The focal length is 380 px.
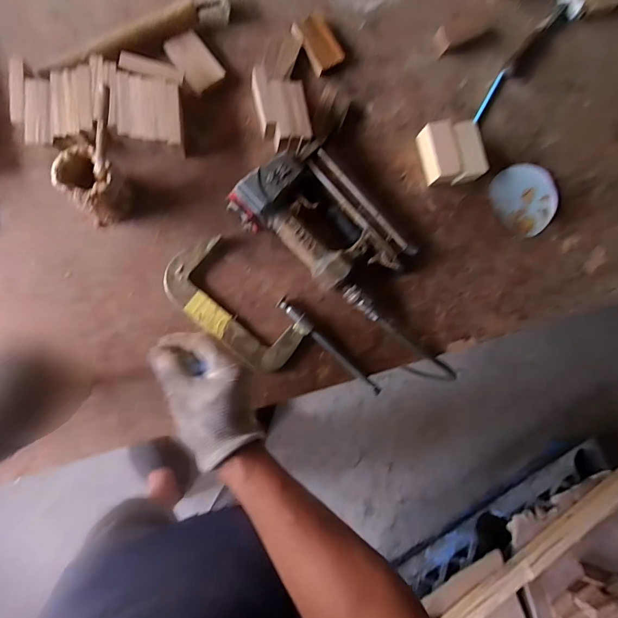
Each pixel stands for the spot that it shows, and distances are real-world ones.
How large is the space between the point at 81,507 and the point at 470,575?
4.109 ft

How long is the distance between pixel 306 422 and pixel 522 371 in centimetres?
79.3

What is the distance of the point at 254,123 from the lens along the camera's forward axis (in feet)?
1.820

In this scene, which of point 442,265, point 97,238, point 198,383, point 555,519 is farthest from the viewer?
point 555,519

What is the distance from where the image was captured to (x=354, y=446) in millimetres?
1309

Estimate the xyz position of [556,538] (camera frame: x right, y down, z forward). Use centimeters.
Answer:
(82.0, 76.3, 126.7)

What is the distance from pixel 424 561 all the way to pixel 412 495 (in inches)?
7.71

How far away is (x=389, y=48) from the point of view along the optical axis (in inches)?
23.91

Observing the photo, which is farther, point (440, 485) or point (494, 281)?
point (440, 485)

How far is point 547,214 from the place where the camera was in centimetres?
63.0

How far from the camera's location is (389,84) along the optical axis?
23.86 inches

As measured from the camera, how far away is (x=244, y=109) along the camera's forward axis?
554mm

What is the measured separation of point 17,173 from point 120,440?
37.5 centimetres

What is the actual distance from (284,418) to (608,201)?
0.999 m

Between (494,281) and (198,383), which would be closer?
(198,383)

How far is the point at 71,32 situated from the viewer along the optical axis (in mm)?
523

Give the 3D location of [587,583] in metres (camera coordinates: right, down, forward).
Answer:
(0.912, 0.898, 1.251)

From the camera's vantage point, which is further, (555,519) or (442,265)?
(555,519)

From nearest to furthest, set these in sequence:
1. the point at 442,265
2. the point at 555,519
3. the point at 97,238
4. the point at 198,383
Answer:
1. the point at 198,383
2. the point at 97,238
3. the point at 442,265
4. the point at 555,519

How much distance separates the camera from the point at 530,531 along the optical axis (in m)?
1.254

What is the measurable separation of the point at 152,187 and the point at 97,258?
0.406ft

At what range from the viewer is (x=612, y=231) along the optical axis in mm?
654

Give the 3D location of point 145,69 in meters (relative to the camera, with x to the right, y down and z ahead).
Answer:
(-0.213, -0.312, 0.498)
